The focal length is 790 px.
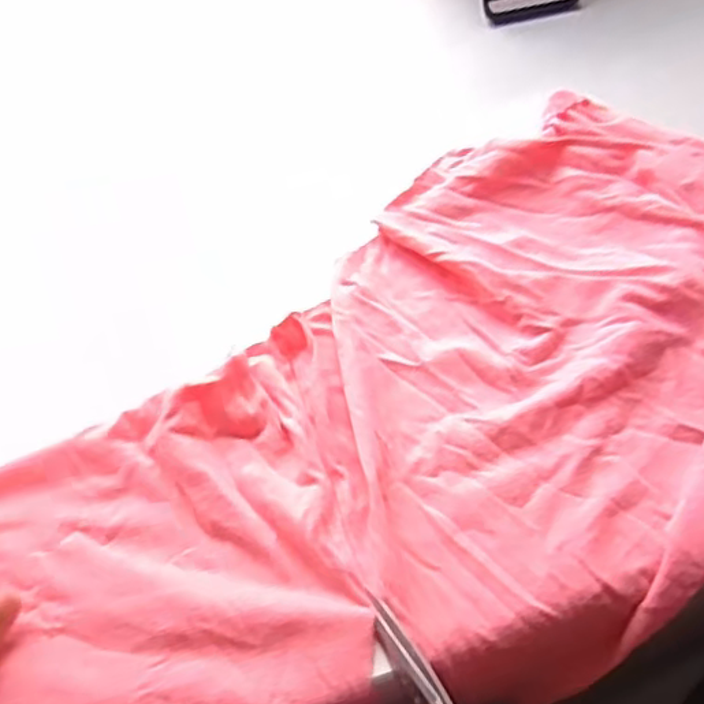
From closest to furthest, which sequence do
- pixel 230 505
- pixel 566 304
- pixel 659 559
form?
pixel 659 559, pixel 230 505, pixel 566 304

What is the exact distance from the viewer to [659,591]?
33.1cm

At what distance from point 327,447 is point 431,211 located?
0.178 metres

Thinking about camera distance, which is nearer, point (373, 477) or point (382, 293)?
point (373, 477)

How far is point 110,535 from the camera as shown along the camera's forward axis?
371 millimetres

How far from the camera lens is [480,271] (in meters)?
0.434

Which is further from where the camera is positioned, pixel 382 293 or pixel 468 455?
pixel 382 293

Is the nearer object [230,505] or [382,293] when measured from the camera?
[230,505]

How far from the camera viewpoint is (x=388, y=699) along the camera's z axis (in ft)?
1.046

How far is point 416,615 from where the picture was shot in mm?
331

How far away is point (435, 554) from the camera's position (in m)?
0.352

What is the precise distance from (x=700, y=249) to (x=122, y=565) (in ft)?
1.097

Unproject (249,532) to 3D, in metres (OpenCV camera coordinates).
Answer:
(-0.047, 0.084, 0.360)

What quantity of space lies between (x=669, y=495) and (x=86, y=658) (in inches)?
10.65

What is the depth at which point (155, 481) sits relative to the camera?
38.5cm

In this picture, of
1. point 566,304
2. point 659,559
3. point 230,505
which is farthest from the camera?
point 566,304

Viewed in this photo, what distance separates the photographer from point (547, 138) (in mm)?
497

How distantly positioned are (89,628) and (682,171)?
0.391 meters

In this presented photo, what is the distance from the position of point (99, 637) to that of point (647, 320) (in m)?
0.303

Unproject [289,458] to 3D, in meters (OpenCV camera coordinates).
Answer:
(-0.031, 0.054, 0.388)

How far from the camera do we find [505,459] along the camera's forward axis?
0.375 meters

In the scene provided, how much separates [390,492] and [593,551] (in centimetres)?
9.6

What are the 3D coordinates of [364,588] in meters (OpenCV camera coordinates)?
(0.006, 0.104, 0.337)
